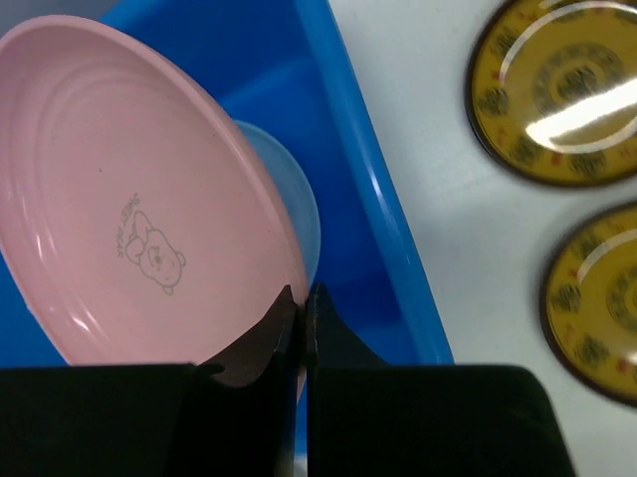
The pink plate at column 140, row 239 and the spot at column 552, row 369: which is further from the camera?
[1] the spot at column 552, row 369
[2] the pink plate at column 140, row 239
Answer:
1
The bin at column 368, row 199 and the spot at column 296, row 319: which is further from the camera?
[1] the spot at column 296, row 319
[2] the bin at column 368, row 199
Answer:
2
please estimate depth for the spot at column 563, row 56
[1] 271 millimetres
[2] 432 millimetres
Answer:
1
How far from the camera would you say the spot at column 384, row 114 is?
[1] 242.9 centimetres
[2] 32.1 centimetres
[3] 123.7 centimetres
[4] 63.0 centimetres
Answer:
2
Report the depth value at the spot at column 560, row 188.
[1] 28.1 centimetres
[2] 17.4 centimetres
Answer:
1
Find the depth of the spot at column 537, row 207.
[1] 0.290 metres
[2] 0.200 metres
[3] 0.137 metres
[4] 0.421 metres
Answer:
1
